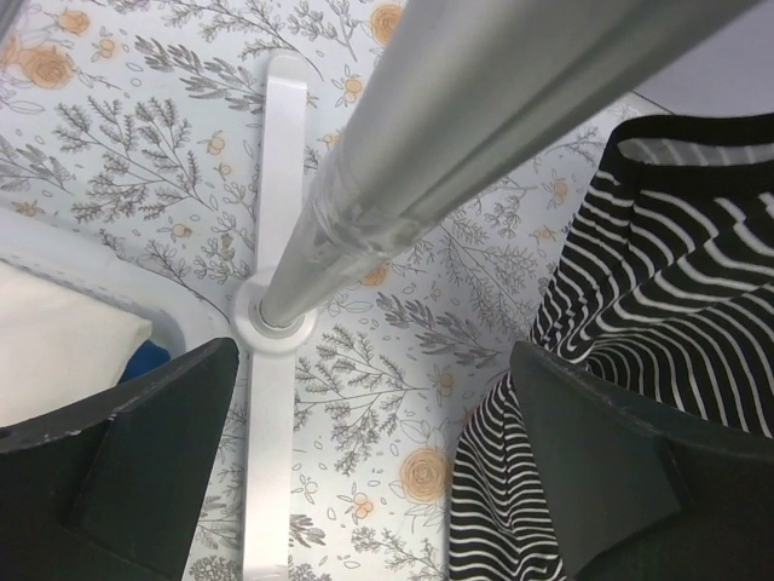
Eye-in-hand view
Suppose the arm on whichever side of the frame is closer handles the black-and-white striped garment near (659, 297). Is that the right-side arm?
Yes
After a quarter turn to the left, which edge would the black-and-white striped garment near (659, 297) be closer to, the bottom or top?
Top
